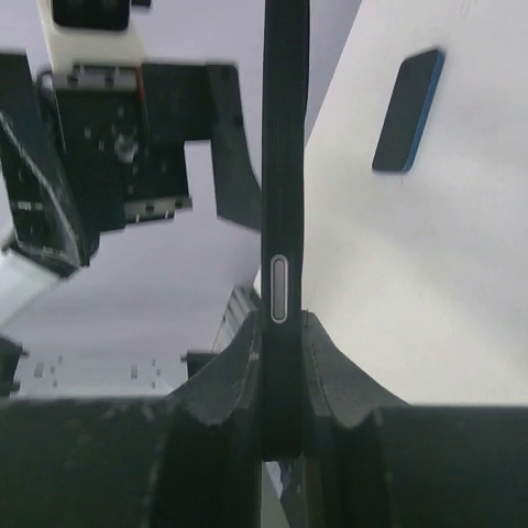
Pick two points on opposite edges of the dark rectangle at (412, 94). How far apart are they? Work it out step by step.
Physical size ~ 14.4 cm
Endpoints: (389, 172), (425, 52)
Size in the image = sqrt((425 - 389)**2 + (172 - 52)**2) = 125 px
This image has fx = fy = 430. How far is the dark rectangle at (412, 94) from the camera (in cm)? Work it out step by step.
Distance = focal length * physical size / size in the image = 430 * 14.4 / 125 = 49.5 cm
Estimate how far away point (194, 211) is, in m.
0.801
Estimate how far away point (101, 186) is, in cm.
26.2
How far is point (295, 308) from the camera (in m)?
0.119
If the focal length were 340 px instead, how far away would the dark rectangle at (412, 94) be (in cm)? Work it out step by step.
Distance = focal length * physical size / size in the image = 340 * 14.4 / 125 = 39.2 cm
